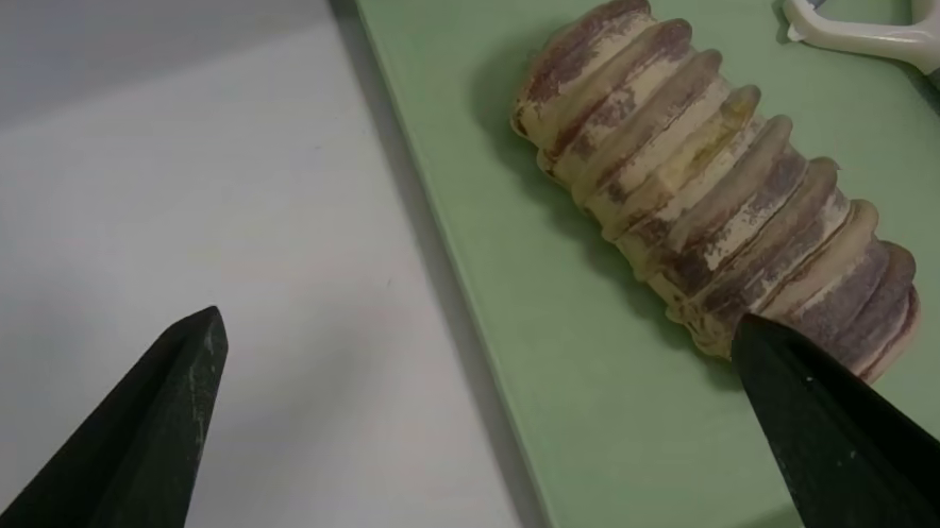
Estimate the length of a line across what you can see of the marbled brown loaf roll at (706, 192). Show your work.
Actual span ≈ 14.8 cm
Edge pixels: (555, 35), (881, 373)
Span in pixels = sqrt((881 - 555)^2 + (373 - 35)^2) = 470 px
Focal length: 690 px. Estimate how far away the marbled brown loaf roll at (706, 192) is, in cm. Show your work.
Distance = focal length * actual span / span in pixels = 690 * 14.8 / 470 = 21.7 cm
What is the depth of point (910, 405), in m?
0.250
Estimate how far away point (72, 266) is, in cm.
22.4
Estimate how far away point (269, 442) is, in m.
0.226
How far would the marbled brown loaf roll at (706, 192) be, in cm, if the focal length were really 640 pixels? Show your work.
Distance = focal length * actual span / span in pixels = 640 * 14.8 / 470 = 20.2 cm
